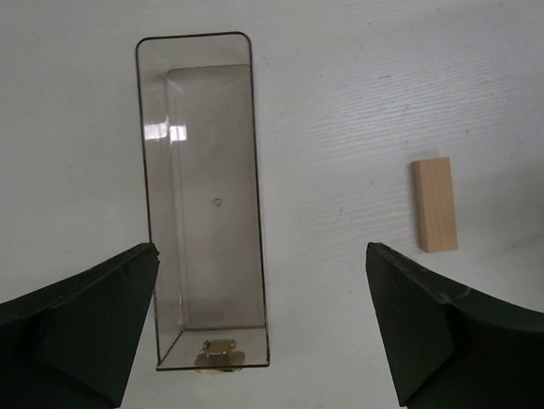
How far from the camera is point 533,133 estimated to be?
0.298 m

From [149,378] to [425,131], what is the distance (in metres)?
0.316

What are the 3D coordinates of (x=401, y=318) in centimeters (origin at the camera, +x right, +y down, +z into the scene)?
(3.8, 3.4, 10.7)

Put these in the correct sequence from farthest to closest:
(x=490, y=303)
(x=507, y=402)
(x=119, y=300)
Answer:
(x=119, y=300) > (x=490, y=303) > (x=507, y=402)

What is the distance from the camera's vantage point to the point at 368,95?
30.0cm

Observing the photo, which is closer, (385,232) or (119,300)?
(119,300)

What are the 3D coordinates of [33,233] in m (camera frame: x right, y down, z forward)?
(-0.206, 0.025, 0.313)

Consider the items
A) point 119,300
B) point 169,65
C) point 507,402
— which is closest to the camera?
point 507,402

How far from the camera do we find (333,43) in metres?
0.299

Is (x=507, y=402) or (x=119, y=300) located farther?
(x=119, y=300)

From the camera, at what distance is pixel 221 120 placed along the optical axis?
304 mm

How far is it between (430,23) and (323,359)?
0.292 meters

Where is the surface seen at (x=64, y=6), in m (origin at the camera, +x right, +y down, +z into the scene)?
(-0.172, -0.164, 0.303)

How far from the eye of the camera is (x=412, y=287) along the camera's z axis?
0.319 feet

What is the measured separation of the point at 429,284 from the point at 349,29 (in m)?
0.261

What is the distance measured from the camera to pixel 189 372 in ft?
1.033

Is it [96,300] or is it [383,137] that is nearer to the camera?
[96,300]

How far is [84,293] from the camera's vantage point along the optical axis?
9.4 centimetres

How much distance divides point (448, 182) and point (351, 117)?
0.093m

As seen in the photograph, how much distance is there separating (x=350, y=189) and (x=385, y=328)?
0.632 feet

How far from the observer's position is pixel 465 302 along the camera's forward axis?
83 millimetres

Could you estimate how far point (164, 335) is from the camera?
0.271m

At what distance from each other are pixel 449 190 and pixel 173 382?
28.3 cm
